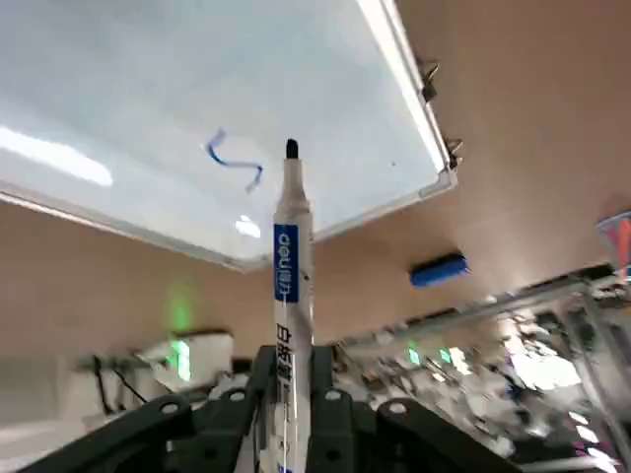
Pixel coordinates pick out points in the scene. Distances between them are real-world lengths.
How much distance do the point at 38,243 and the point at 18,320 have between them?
0.24 m

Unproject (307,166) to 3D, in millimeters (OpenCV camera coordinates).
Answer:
(-9, -68, 343)

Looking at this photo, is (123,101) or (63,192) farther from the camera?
(63,192)

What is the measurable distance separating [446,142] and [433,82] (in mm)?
90

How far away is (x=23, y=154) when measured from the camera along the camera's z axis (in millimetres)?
248

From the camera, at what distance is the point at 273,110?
269 mm

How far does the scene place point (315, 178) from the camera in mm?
364

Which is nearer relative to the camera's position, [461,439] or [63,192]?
[461,439]

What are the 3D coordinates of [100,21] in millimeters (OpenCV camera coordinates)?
(-106, -108, 186)

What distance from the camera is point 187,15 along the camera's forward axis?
193 millimetres

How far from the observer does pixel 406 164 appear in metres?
0.38

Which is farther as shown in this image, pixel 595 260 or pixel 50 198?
pixel 595 260

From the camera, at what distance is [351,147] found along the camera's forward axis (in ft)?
1.09

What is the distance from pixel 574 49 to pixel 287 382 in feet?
1.08

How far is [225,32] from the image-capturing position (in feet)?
0.68

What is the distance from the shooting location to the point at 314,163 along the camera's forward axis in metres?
0.34

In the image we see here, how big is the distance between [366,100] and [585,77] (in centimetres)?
20.3

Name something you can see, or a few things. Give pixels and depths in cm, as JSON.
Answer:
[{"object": "marker", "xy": [292, 286], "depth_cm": 13.1}]
